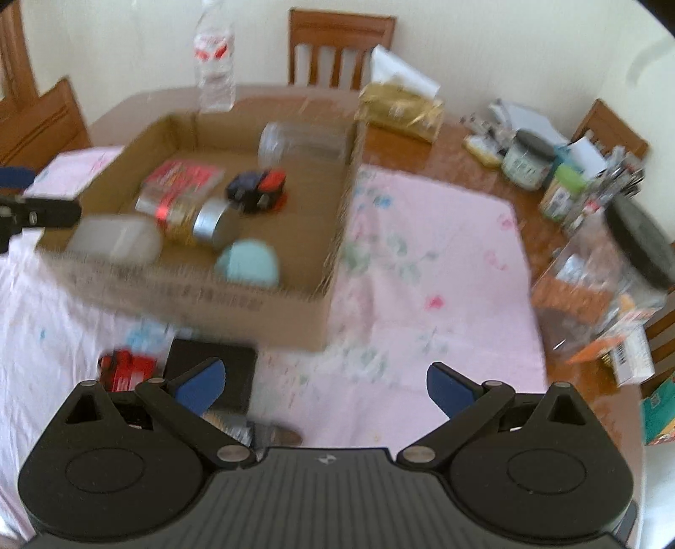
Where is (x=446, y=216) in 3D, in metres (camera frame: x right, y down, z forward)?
(0.134, -0.082, 0.330)

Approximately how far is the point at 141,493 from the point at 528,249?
0.40 meters

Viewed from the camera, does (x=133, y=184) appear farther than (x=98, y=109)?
No

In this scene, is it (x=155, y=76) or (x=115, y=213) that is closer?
(x=115, y=213)

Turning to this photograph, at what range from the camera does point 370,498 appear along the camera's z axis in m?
0.04

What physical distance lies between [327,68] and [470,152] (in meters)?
0.85

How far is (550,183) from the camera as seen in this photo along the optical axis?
0.34 m

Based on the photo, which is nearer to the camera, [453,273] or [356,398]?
[356,398]

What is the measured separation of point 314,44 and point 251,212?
3.375ft

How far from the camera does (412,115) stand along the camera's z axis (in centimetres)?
41.2

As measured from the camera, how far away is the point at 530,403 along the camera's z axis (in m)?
0.08

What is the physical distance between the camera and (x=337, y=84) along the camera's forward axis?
1021mm

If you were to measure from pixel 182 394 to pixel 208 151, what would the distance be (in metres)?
0.36

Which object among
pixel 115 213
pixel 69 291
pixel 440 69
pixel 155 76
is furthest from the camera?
pixel 155 76

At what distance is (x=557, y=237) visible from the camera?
339 mm

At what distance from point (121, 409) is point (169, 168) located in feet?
1.06

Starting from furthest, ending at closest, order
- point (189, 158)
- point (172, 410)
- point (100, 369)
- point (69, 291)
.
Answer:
1. point (189, 158)
2. point (69, 291)
3. point (100, 369)
4. point (172, 410)

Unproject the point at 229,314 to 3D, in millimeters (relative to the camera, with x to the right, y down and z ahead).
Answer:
(-62, 16, 192)

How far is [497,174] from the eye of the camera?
0.41 meters

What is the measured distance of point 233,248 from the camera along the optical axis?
23.6 cm

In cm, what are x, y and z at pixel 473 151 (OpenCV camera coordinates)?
(23.6, -22.3, 43.4)

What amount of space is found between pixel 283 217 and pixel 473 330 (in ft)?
0.65

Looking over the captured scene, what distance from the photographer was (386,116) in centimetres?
43.0
